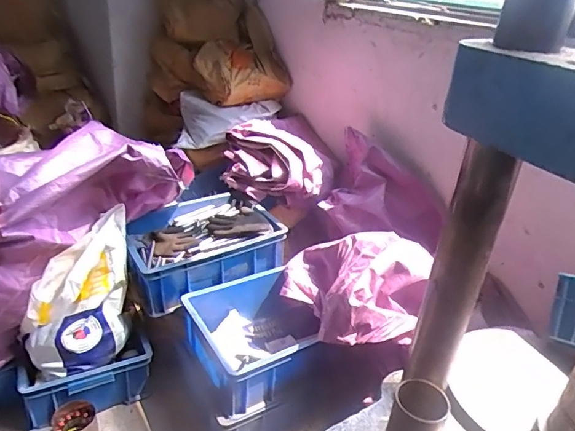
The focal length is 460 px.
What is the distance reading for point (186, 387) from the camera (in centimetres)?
118.5

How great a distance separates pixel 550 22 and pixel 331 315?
0.658 metres

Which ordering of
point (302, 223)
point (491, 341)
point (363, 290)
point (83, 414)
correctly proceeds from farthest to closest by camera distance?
point (302, 223) > point (83, 414) > point (363, 290) > point (491, 341)

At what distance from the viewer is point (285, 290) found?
1120 millimetres

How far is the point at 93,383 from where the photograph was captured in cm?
108.1

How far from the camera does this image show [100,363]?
42.75 inches

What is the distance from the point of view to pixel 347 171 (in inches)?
52.93

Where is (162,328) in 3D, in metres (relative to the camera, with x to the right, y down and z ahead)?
(-0.310, 0.281, 1.153)

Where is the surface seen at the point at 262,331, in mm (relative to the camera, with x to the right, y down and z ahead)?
(-66, 308, 1237)

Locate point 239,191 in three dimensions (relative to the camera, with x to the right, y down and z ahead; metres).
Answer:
(-0.141, -0.071, 1.366)

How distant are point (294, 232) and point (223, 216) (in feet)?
0.723

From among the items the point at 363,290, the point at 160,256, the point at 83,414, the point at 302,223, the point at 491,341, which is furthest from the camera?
the point at 302,223

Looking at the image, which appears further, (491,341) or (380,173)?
(380,173)

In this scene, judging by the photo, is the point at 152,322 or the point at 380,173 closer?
the point at 152,322

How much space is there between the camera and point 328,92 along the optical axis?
147.6cm

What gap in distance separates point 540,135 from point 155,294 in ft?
3.171

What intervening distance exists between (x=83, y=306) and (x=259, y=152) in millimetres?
629

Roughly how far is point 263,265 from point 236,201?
23.5cm

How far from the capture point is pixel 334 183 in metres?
1.360

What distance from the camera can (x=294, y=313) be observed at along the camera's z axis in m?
1.233

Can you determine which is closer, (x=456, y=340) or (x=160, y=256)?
(x=456, y=340)

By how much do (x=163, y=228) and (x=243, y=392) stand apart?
0.543 meters

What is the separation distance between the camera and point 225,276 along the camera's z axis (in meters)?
1.216
